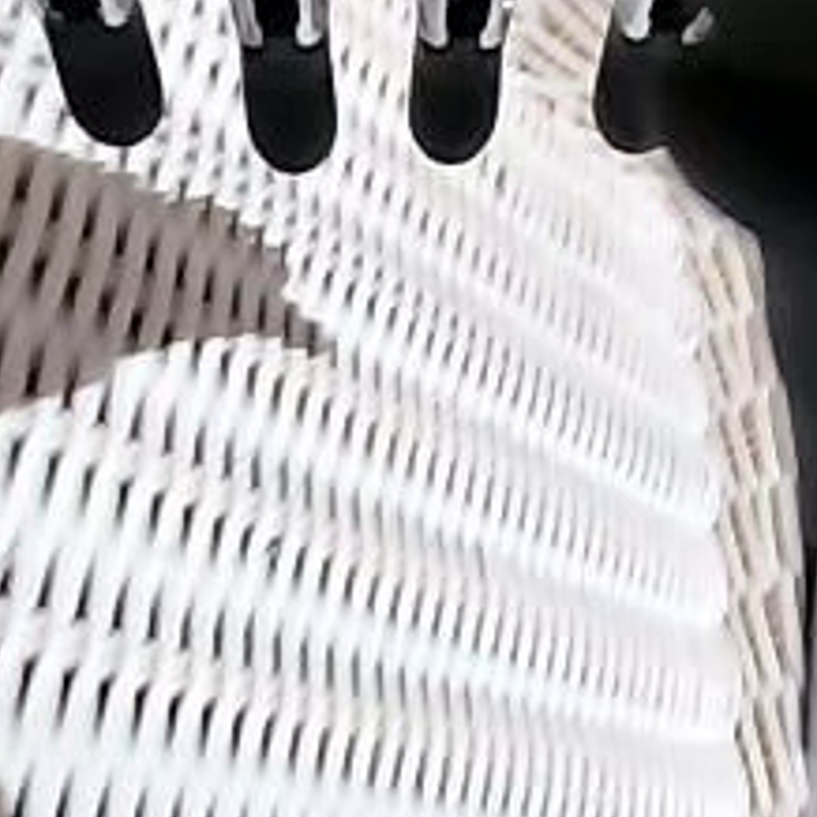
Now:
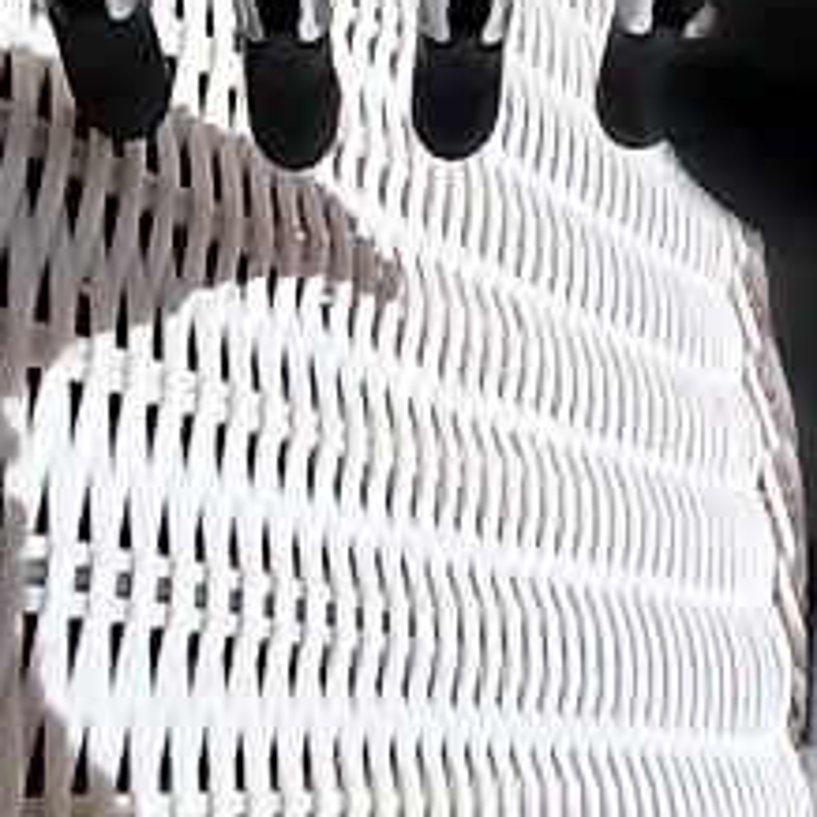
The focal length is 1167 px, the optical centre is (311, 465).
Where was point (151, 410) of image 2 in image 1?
[88, 468]
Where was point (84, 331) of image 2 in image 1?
[31, 392]
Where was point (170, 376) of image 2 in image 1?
[111, 438]
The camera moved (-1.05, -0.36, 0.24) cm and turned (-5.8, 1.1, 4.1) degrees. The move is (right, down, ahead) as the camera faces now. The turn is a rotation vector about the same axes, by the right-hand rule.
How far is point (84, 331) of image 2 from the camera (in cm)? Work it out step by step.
In image 1: (31, 392)
Lens distortion: small
Corrected for the turn = (31, 392) rotated by (5.8, -1.1, -4.1) degrees = (-5, 293)
Disparity in x = -5 − 84 = -89 px
Pixels from centre = -5 − 311 = -316 px
Depth = (focal length × move right − pixels from centre × move ahead) / disparity = (1167 × (-1.05) − (-316) × 0.24) / (-89) = (-1225.35 − (-75.84)) / (-89) = -1149.51 / (-89) = 12.9 cm
